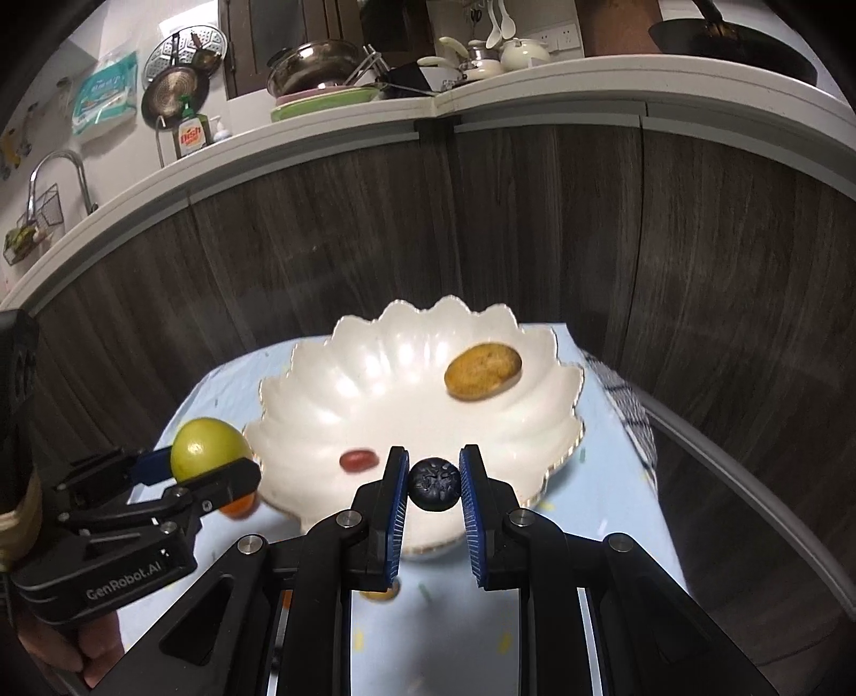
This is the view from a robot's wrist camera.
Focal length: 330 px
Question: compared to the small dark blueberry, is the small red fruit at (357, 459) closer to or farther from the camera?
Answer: farther

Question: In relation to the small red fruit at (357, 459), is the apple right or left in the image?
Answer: left

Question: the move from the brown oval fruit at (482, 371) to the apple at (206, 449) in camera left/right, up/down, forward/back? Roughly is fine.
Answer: 16 cm to the left, then 4 cm down, then 18 cm back

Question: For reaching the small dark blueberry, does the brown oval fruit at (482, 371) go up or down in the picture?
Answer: down

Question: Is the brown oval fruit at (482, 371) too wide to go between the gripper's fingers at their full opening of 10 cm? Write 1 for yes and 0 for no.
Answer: 0

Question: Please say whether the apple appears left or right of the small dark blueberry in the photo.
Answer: left

